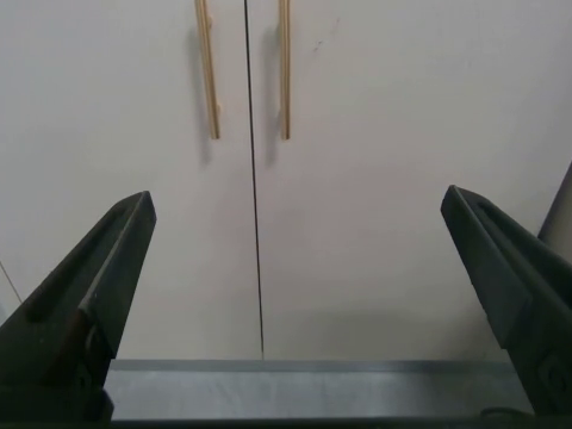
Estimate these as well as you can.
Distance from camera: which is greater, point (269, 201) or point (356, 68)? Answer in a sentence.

Of the pair point (269, 201) and point (356, 68), the one farther out is point (269, 201).

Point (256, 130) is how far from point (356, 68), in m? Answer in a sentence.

Point (356, 68) and point (256, 130) are 0.124 m apart.

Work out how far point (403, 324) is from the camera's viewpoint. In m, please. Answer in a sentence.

Point (403, 324) appears at a camera distance of 0.644 m.

